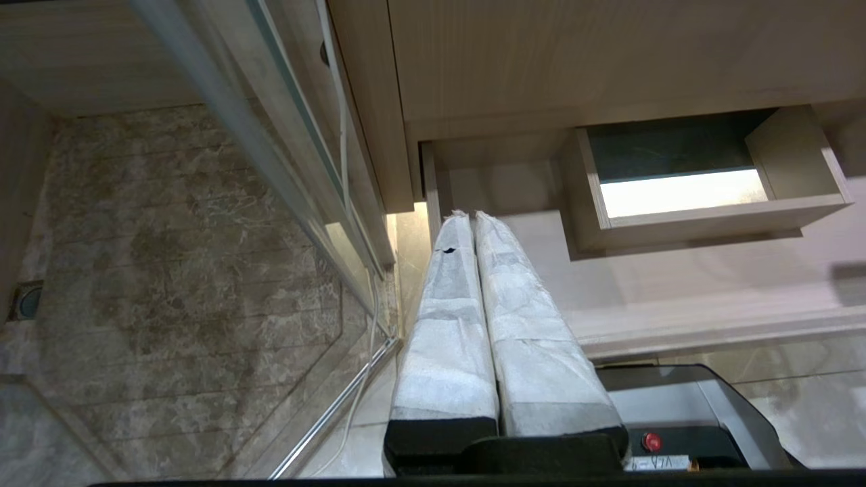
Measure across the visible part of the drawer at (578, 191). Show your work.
Actual size: about 66.1 cm
Endpoints: (428, 206), (838, 167)
Apparent size = sqrt((838 - 428)^2 + (206 - 167)^2) = 412 px
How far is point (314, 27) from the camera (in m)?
0.389
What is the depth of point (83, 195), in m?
1.114
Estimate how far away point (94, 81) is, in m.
1.096
